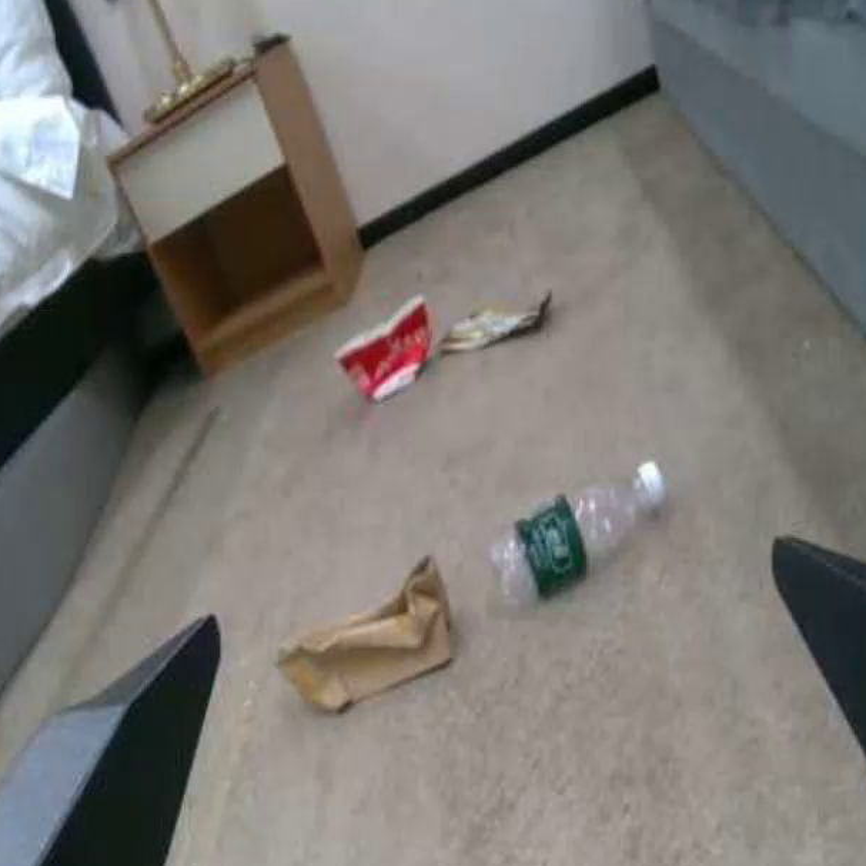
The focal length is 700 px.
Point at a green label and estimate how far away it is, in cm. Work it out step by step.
Location: (551, 538)
Edges: (527, 556), (580, 537)
Apparent size = sqrt((580 - 527)**2 + (556 - 537)**2) = 56 px
Physical size ~ 5.1 cm
Depth = focal length * physical size / apparent size = 700 * 5.1 / 56 = 63.7 cm
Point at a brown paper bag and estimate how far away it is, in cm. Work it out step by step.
Location: (357, 659)
Edges: (303, 696), (447, 603)
Apparent size = sqrt((447 - 303)**2 + (696 - 603)**2) = 171 px
Physical size ~ 16.3 cm
Depth = focal length * physical size / apparent size = 700 * 16.3 / 171 = 66.7 cm
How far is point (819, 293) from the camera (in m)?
0.81
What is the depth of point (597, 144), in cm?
159.3
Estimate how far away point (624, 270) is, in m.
1.08
